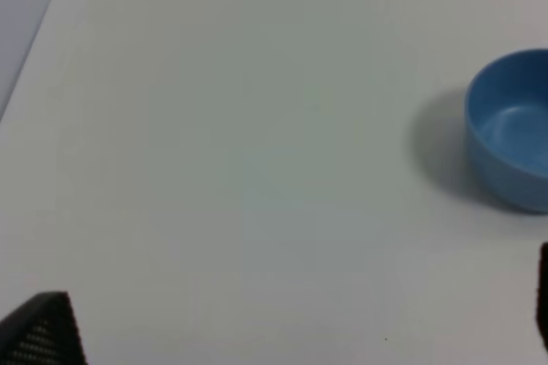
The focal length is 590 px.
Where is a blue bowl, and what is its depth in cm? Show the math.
Location: (541, 131)
Edges: (539, 49), (539, 213)
Apparent span = 213 − 49 = 164 px
Actual span ≈ 11.8 cm
Depth = focal length × actual span ÷ apparent span = 590 × 11.8 ÷ 164 = 42.5 cm
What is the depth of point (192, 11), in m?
0.599
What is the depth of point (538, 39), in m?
0.525
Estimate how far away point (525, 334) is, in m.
0.361
